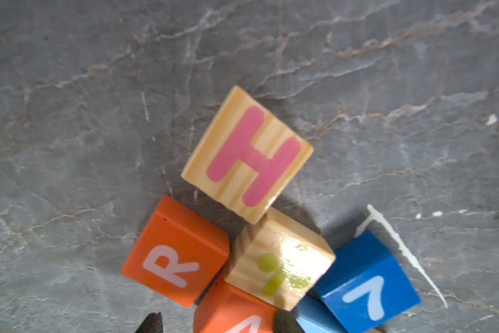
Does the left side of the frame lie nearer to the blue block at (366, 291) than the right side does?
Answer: No
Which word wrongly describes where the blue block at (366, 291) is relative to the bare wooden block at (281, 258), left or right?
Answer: Left
